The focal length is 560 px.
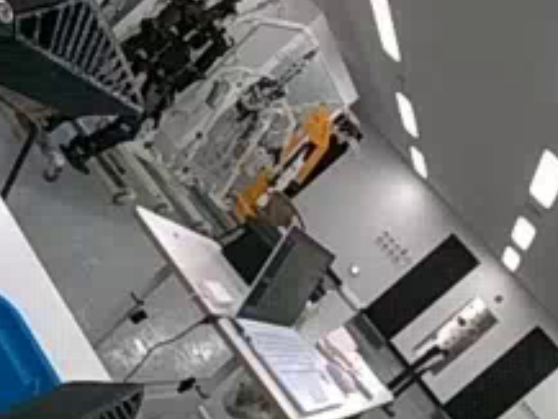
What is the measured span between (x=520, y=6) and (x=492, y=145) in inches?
89.04

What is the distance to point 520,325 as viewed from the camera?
26.613 ft

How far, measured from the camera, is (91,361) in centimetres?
51.6

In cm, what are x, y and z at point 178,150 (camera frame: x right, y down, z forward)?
(-95.1, -56.6, 559.2)

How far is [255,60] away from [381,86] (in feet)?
6.033

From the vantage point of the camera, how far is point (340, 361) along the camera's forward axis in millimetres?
1654

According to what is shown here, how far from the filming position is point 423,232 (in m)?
8.277

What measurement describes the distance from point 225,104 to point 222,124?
0.311 meters

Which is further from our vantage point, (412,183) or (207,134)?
(412,183)

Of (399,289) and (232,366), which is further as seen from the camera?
(399,289)

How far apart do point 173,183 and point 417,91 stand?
117.12 inches

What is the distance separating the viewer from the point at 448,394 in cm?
812.8

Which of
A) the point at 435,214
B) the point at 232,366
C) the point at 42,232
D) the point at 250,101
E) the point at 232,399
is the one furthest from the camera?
the point at 435,214

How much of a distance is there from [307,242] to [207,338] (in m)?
2.078

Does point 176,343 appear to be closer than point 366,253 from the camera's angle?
Yes

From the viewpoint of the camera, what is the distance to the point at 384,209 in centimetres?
835.2

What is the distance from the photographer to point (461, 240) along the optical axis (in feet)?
27.317

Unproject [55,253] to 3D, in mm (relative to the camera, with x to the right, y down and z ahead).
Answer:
(-942, 190, 2477)

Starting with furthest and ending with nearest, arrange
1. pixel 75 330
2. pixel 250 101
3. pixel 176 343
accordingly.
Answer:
1. pixel 250 101
2. pixel 176 343
3. pixel 75 330

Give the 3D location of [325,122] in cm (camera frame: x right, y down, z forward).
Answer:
(56.2, -102.4, 663.5)

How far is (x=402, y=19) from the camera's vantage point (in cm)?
525.6

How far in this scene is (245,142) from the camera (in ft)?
17.802

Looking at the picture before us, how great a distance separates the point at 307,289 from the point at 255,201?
5540 mm
